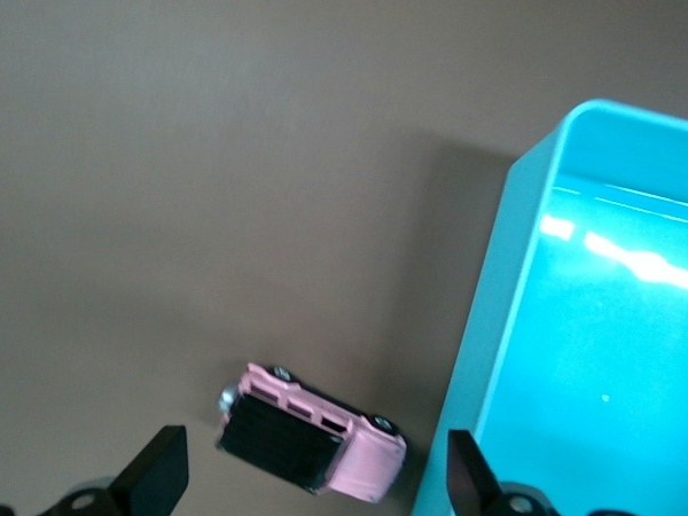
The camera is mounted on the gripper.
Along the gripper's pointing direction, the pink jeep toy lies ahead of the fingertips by 5 inches.
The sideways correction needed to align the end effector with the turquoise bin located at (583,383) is 7 inches right.
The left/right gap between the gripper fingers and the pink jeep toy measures 1 inch left.
